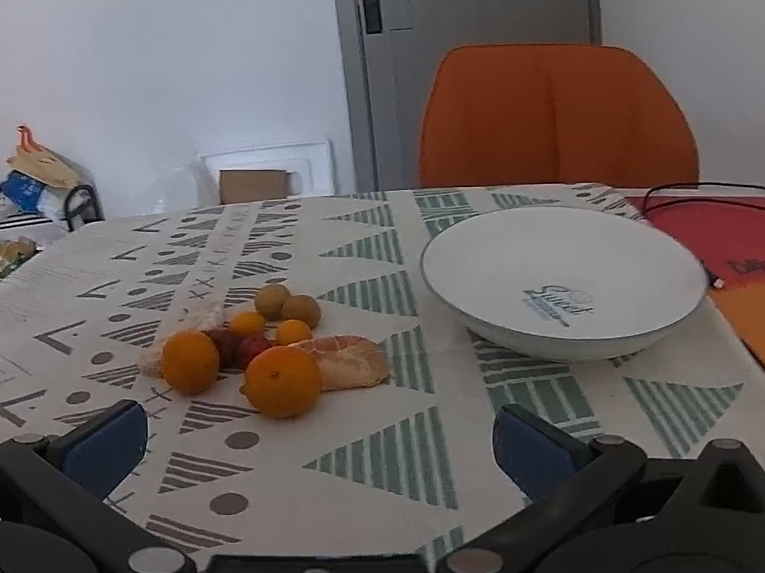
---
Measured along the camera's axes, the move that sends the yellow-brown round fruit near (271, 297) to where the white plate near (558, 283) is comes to 21.5 cm to the right, 0.9 cm up and 1.3 cm back.
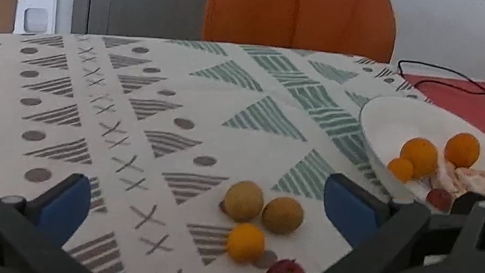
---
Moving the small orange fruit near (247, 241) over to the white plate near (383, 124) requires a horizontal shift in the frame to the right.
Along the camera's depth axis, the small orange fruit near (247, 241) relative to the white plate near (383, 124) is closer.
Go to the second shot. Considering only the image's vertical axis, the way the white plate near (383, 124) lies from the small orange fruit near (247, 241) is up.
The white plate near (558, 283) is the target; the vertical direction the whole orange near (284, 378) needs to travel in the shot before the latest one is up.
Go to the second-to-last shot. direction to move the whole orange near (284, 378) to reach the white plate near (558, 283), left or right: right
